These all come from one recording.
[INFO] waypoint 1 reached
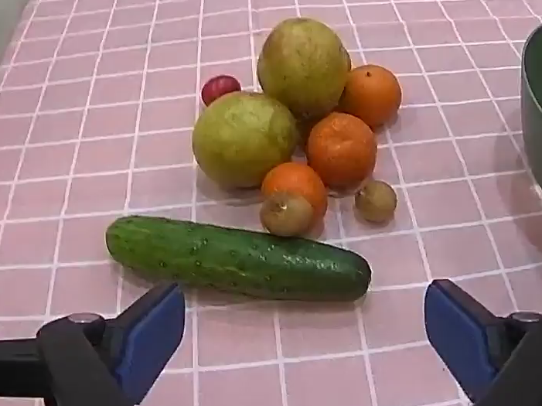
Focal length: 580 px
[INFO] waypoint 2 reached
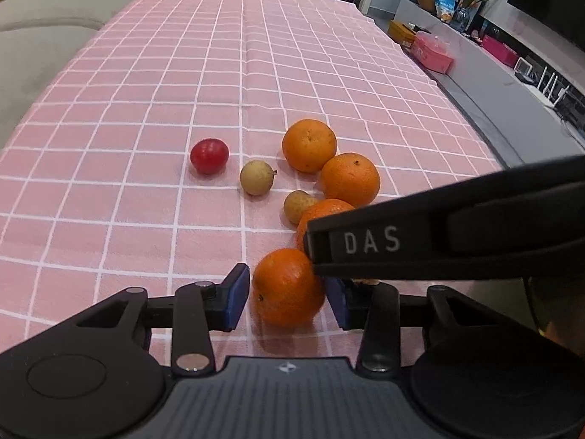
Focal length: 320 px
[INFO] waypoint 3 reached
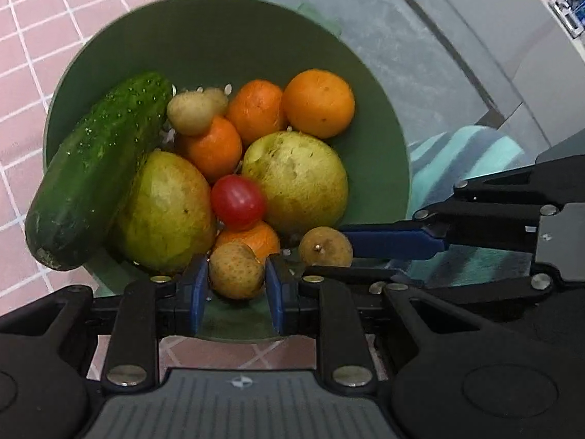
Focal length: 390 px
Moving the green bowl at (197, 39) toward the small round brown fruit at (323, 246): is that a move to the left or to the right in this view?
right
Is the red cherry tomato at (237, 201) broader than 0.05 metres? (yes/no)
no
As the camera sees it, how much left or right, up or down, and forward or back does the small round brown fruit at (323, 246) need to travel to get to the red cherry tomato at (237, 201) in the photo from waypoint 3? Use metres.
0.04 left; 0.02 up; 0.02 forward
